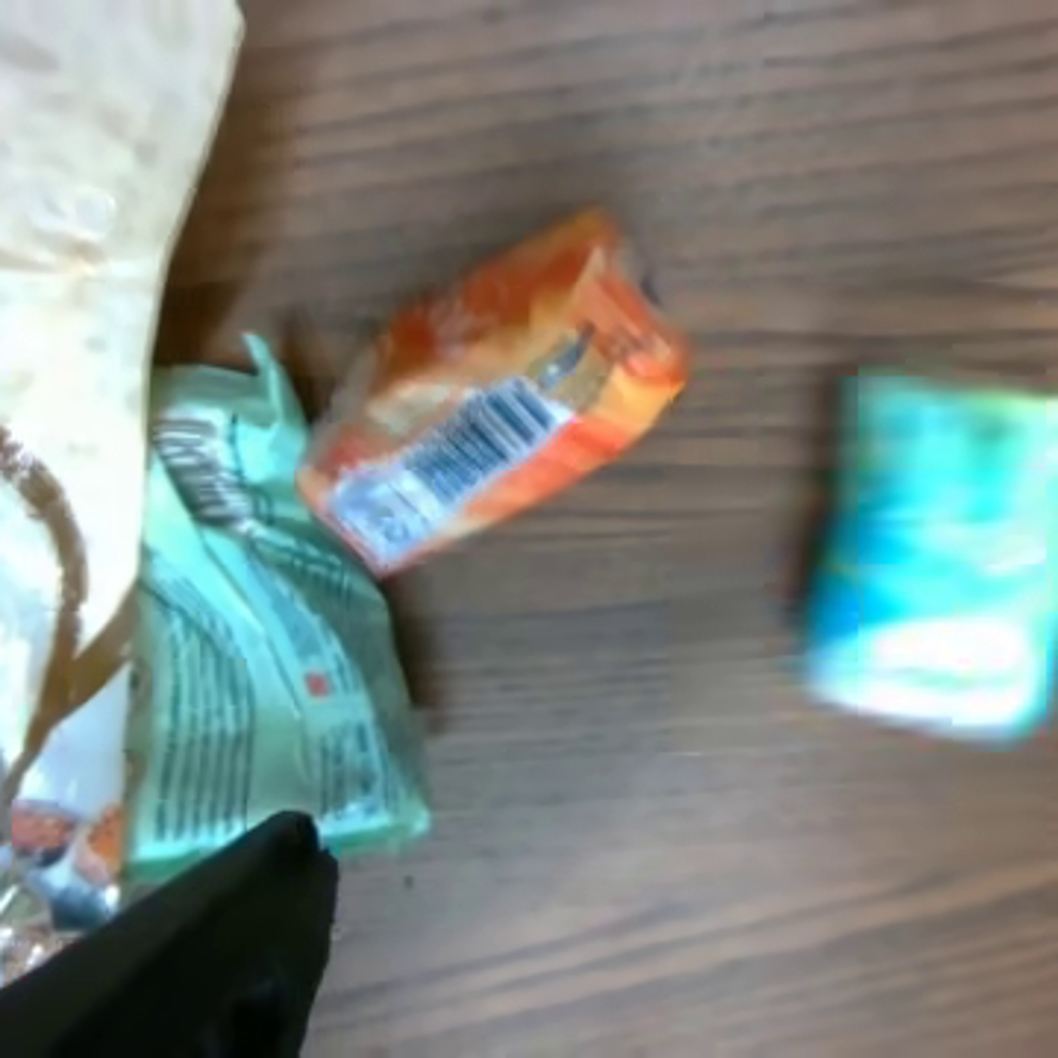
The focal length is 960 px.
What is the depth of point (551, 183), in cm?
20.0
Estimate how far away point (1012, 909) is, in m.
0.274
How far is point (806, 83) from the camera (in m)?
0.199
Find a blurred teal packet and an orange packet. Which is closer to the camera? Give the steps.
Blurred teal packet: at (956, 551), depth ≈ 21.1 cm
Orange packet: at (489, 395), depth ≈ 16.6 cm
Depths: 16.6 < 21.1
Closer: orange packet
